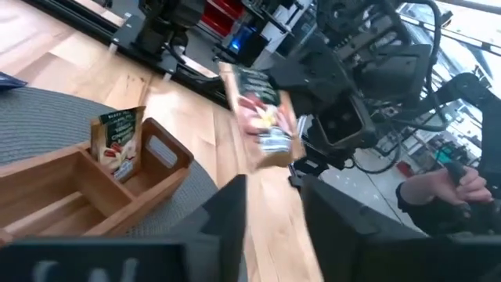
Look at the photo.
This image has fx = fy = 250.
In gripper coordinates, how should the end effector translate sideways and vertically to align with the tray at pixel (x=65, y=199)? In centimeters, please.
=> left by 17.3 cm and down by 6.5 cm
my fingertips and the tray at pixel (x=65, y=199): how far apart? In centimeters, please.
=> about 20.6 cm
